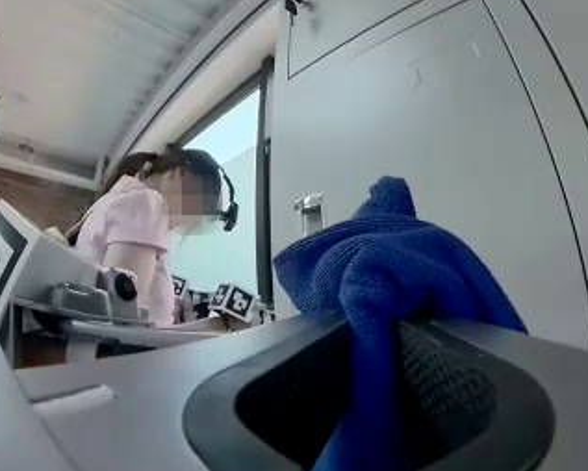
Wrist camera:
From where the picture was taken, the locker door seen at x=524, y=167 is about 0.144 metres away.
The Euclidean distance from the locker door seen at x=524, y=167 to the blue cloth seen at x=379, y=329 measures 0.153 metres.
In camera coordinates, the blue cloth seen at x=379, y=329 has a depth of 0.097 metres.
Of point x=258, y=41 and point x=178, y=60, the more distant from the viewpoint is point x=178, y=60.
Seen from the camera, point x=208, y=0 lies further off than point x=572, y=253 by about 1.365 metres.
The camera sees point x=279, y=351 at a depth of 0.082 metres.
From where the picture was taken, point x=245, y=6 is about 1.354 metres away.
The 3D distance between point x=279, y=351 and point x=178, y=60 comes to 2.485 metres.
